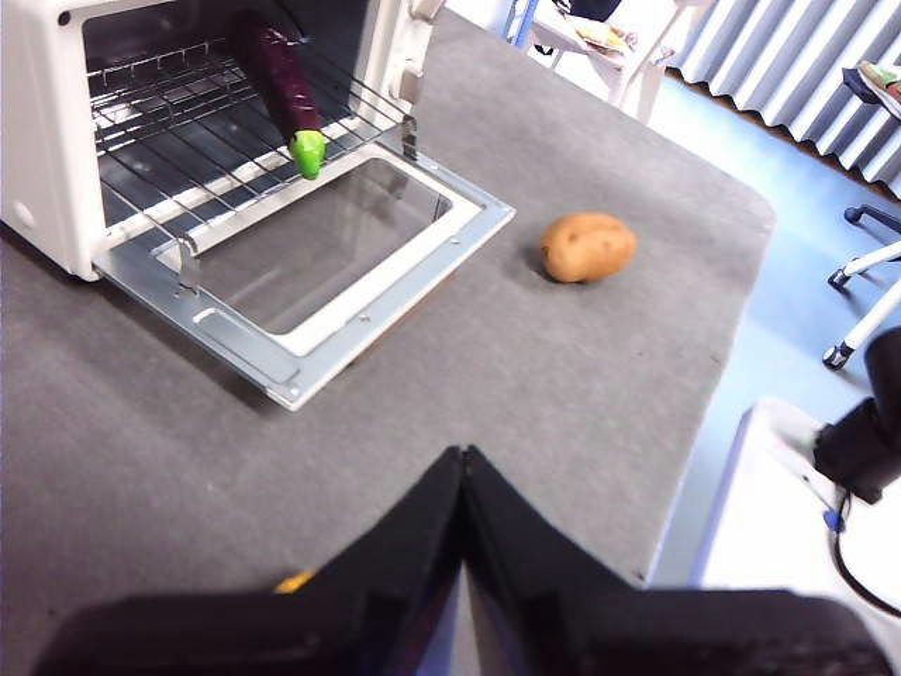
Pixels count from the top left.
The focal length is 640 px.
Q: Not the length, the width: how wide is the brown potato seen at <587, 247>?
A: 2.4 inches
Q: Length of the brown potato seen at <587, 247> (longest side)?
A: 3.4 inches
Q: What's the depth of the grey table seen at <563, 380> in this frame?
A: 20.1 inches
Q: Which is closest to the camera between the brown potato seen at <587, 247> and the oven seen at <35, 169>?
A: The oven
